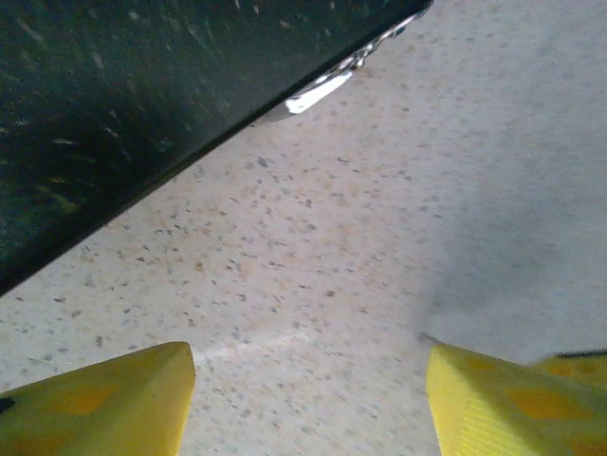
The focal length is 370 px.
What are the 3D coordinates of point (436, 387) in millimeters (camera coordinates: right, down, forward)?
(31, 38, 87)

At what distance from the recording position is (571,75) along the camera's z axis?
9.50 inches

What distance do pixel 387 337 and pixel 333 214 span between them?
0.08m

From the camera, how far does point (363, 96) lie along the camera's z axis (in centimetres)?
17.6

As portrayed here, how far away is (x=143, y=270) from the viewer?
0.479ft

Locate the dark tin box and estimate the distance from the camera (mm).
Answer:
(123,104), 59 mm

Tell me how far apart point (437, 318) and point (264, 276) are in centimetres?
11.9

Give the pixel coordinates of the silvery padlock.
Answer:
[326,83]

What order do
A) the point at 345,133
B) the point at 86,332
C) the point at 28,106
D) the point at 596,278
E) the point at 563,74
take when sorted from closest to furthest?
the point at 28,106
the point at 86,332
the point at 345,133
the point at 563,74
the point at 596,278

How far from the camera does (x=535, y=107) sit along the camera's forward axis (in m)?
0.23

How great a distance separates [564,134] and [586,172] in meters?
0.04

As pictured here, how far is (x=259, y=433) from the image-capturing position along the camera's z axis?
18.3cm

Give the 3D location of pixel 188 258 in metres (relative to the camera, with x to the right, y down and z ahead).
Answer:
(-0.048, 0.013, 0.153)

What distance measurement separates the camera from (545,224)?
25.7 cm

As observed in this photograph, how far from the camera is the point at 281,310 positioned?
0.578 ft

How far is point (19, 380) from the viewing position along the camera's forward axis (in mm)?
133

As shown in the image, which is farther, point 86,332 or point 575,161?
point 575,161

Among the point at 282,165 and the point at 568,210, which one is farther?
the point at 568,210

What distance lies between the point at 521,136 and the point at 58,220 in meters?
0.25
